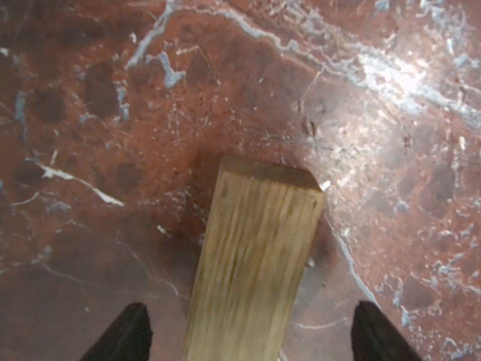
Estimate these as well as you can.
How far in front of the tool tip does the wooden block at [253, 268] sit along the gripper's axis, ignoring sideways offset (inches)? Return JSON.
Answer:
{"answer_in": 0.2}
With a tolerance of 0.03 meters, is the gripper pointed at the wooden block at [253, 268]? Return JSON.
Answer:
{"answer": true}
